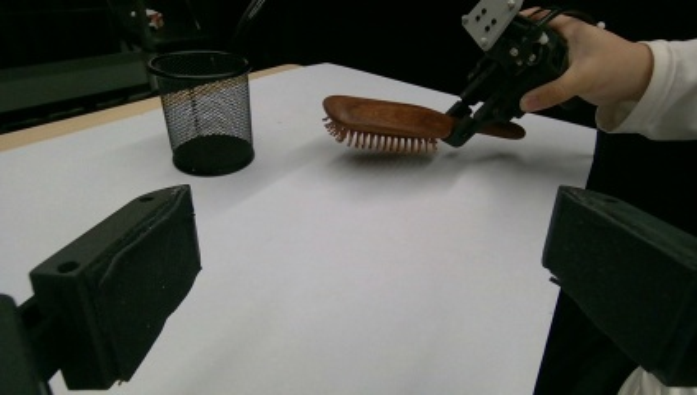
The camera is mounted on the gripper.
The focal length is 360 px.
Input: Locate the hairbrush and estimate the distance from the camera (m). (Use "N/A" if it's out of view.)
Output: (382, 122), 0.37 m
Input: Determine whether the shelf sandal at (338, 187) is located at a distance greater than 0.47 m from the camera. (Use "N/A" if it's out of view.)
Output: N/A
